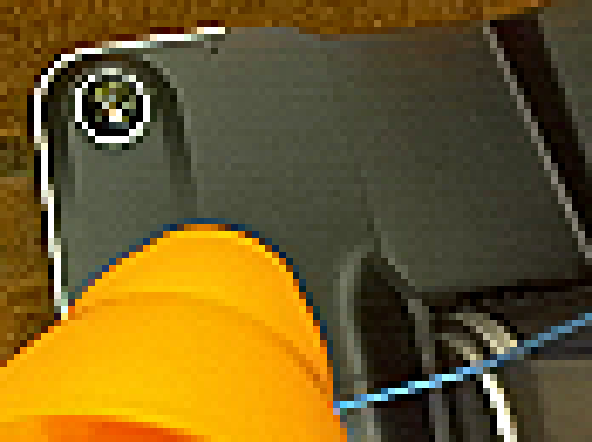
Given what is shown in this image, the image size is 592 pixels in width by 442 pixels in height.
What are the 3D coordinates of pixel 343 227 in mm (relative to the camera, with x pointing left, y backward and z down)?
(-33, -458, 5)

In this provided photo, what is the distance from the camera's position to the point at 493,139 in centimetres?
55.0

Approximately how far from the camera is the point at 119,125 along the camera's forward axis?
1.398 ft

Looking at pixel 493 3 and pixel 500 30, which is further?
pixel 493 3

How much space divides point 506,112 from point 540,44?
6.0cm

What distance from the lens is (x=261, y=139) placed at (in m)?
0.461

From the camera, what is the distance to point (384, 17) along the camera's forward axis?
33.12 inches

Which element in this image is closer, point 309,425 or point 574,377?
point 309,425

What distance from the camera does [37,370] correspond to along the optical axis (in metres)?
0.093

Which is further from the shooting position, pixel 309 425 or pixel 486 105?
pixel 486 105

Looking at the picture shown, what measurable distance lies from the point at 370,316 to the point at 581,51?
0.302m

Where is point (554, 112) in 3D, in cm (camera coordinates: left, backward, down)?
(-21.1, -54.6, -9.0)

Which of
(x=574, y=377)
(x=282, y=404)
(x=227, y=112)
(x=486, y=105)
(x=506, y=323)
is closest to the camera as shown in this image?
(x=282, y=404)

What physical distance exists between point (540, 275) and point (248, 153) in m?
0.251

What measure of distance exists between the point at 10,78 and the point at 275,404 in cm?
70.9

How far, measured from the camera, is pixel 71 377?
0.089m

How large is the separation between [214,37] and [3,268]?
377 millimetres

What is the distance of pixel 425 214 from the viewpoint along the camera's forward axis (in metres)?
0.507

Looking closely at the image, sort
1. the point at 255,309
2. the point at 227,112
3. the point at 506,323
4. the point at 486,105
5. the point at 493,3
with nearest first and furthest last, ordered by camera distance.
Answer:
the point at 255,309
the point at 506,323
the point at 227,112
the point at 486,105
the point at 493,3

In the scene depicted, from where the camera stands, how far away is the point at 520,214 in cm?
52.9

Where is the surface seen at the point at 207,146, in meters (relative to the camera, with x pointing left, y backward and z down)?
(0.066, -0.451, -0.055)

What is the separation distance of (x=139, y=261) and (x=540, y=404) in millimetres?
275

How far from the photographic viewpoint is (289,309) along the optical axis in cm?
13.7
